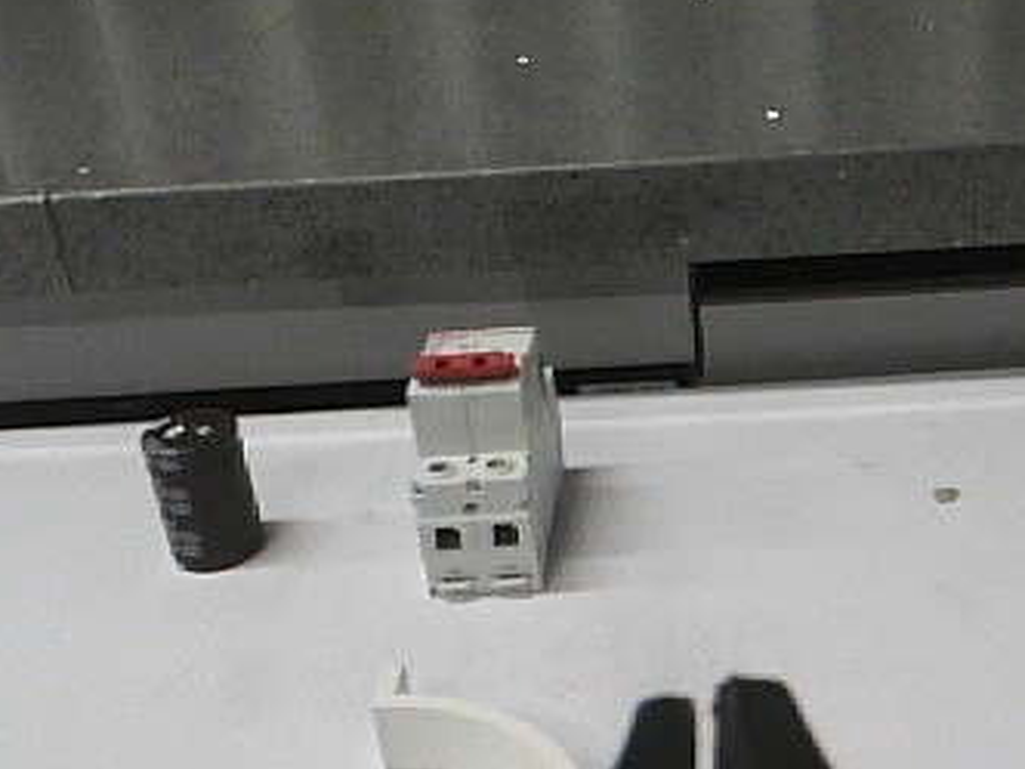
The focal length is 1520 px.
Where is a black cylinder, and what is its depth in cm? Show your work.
Location: (196, 458)
Edges: (183, 412), (222, 568)
Span in the image = sqrt((222 - 183)^2 + (568 - 412)^2) = 161 px
Physical span ≈ 5.3 cm
Distance = focal length * physical span / span in the image = 1520 * 5.3 / 161 = 50.0 cm
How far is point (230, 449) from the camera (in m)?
0.492
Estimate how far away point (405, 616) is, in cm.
47.2
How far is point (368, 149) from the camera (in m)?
0.581
